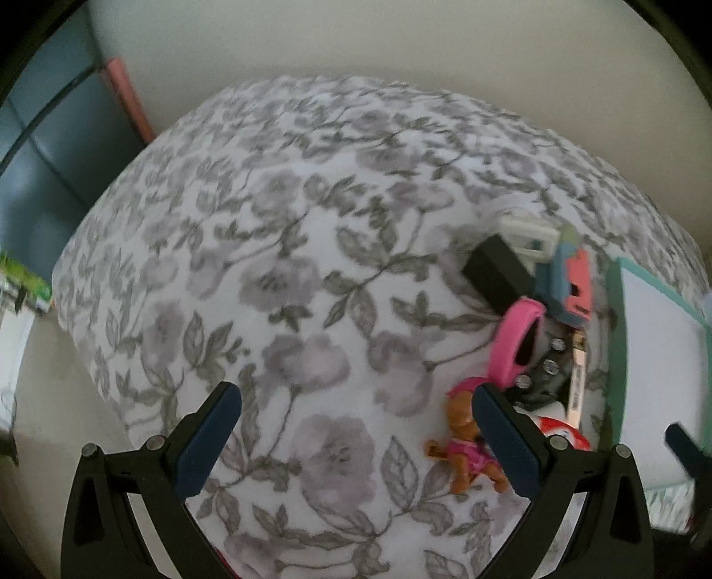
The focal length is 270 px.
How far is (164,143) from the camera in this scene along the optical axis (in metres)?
0.401

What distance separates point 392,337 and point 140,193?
1.518ft

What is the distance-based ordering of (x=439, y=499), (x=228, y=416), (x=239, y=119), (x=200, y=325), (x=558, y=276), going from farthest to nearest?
(x=239, y=119), (x=200, y=325), (x=558, y=276), (x=439, y=499), (x=228, y=416)

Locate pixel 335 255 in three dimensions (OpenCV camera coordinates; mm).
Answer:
(-17, -43, 232)

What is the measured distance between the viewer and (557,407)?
142mm

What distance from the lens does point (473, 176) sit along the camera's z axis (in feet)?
0.864

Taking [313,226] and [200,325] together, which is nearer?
[200,325]

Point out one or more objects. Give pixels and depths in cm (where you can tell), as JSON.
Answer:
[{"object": "black box", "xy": [496, 271], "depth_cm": 17.5}, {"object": "pink ring", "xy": [511, 343]}]

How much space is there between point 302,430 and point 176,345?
0.140 meters

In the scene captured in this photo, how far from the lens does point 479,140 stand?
291 mm

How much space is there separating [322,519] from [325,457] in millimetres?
49

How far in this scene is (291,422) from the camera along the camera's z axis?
7.04 inches

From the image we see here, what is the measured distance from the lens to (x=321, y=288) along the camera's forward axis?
0.220 meters

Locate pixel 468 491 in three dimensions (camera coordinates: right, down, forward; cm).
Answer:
(8.0, 13.0, 14.8)

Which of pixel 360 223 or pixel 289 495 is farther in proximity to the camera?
pixel 360 223

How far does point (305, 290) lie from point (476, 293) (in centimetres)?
14.0

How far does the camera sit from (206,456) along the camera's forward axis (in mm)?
71

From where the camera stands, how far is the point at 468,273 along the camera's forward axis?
20.5 cm
